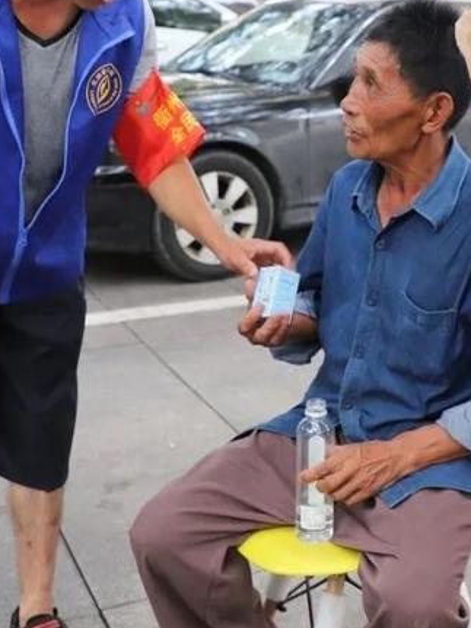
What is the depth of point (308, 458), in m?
2.047
